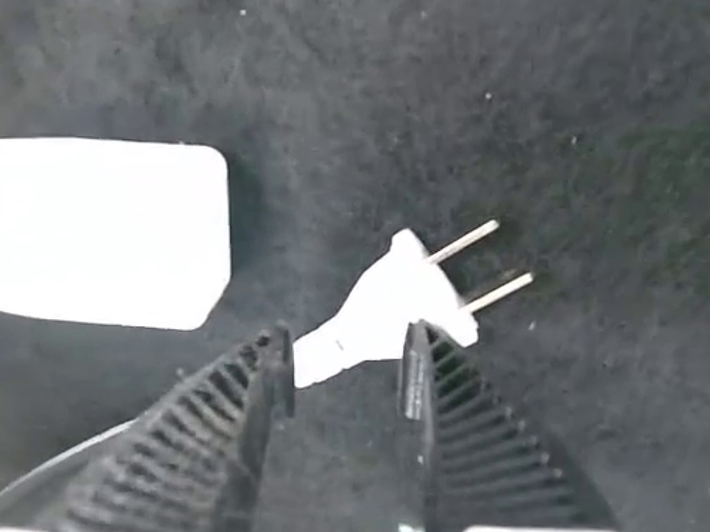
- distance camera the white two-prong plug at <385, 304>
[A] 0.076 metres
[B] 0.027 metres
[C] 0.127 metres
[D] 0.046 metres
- C
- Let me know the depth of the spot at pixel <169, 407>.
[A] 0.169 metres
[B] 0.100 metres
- B
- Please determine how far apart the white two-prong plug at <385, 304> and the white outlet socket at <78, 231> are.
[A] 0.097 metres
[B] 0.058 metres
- B
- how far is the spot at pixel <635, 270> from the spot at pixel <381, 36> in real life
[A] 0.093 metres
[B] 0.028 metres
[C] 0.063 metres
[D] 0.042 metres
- C
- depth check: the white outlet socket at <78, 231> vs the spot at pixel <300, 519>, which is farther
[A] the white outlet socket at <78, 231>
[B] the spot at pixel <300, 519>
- B
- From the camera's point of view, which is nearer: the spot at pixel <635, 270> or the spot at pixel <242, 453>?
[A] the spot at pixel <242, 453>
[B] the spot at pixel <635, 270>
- A
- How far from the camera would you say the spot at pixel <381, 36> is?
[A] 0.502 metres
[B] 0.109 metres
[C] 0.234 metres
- B
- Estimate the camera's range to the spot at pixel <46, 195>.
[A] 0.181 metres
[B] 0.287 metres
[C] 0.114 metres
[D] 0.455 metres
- C
